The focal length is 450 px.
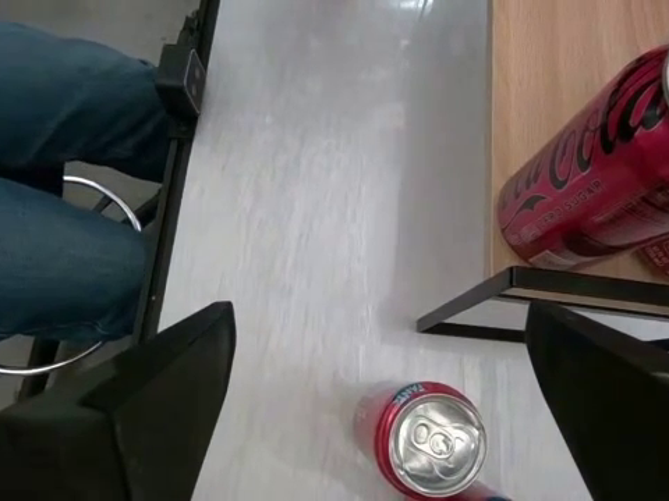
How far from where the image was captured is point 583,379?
0.084m

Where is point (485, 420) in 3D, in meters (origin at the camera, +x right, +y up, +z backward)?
(0.122, -0.138, -0.361)

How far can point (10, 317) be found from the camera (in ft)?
1.573

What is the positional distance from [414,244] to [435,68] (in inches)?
7.64

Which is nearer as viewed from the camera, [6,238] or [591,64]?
[591,64]

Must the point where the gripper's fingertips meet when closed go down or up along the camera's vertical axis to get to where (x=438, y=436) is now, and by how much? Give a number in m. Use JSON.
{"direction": "down", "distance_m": 0.082}

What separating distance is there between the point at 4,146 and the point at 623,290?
0.625m

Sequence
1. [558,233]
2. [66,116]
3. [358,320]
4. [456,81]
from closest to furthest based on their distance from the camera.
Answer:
[558,233], [358,320], [456,81], [66,116]

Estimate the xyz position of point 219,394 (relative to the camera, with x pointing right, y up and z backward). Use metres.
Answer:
(-0.024, -0.030, -0.095)

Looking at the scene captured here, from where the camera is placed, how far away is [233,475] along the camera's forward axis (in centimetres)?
33.5

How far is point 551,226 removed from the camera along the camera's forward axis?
0.688ft

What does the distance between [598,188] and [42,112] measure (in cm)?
57.6

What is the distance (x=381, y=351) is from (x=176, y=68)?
11.45 inches

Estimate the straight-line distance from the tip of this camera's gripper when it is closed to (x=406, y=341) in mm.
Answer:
277

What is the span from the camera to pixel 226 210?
1.304 ft

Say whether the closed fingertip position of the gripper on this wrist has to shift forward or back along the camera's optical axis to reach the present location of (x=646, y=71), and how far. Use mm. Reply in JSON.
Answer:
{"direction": "forward", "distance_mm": 43}

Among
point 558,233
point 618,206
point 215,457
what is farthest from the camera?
point 215,457

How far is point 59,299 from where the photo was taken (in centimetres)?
49.0

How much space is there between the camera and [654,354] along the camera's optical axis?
72mm

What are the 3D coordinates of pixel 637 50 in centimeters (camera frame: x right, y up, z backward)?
(20.3, 13.4, -29.6)

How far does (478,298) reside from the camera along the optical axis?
25.6 cm

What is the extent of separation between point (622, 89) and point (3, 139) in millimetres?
608

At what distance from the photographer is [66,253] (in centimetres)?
49.2

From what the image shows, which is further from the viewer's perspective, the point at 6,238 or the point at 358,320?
the point at 6,238

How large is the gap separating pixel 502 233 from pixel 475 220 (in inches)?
6.77

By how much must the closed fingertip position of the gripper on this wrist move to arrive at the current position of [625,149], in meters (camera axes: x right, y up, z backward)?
(0.091, 0.055, -0.049)

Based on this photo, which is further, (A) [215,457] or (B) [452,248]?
(B) [452,248]
